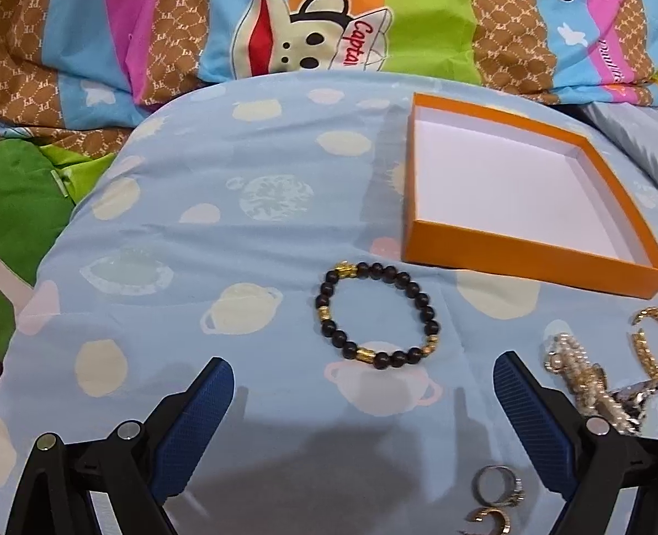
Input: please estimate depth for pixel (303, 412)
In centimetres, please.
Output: 14.2 cm
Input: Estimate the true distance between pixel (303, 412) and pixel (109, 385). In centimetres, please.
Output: 10.3 cm
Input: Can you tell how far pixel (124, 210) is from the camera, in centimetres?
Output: 22.6 cm
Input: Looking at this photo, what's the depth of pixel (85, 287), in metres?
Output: 0.180 m
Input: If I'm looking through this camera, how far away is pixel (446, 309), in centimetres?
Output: 17.6 cm
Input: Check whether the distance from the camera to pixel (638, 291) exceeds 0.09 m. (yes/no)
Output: Yes
